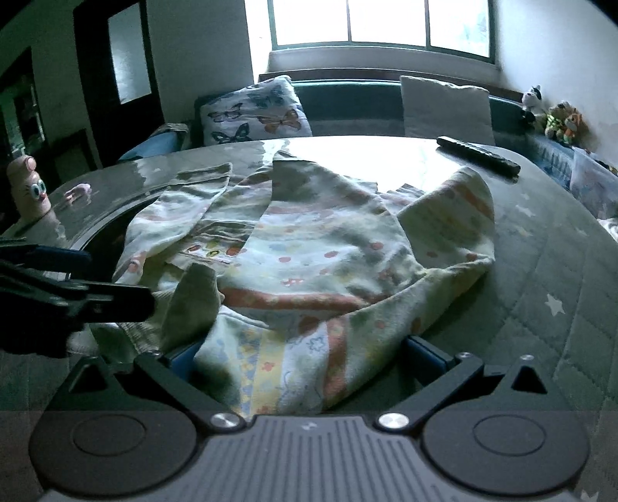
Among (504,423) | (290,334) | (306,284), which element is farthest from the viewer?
(306,284)

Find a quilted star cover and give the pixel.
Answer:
(560, 290)

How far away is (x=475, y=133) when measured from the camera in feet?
4.63

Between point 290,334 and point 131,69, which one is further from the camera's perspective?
point 131,69

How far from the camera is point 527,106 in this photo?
1.35 meters

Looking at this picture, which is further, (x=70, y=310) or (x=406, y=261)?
(x=406, y=261)

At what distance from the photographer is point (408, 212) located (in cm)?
22.5

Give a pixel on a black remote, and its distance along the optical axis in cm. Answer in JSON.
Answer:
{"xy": [479, 156], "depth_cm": 40.4}

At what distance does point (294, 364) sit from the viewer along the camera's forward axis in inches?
5.27

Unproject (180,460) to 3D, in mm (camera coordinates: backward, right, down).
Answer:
(-41, -24, 36)

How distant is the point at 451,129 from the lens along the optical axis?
1446 mm

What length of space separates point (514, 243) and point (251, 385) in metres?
0.27

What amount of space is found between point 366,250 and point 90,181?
0.69 meters

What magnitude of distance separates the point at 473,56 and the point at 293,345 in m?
3.00

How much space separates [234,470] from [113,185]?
23.53 inches

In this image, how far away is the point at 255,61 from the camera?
1672 millimetres

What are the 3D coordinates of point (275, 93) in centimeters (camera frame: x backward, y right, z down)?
(-146.9, -19.3, -102.8)

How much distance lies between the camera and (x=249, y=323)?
0.15 meters

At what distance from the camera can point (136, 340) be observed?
14.9 centimetres
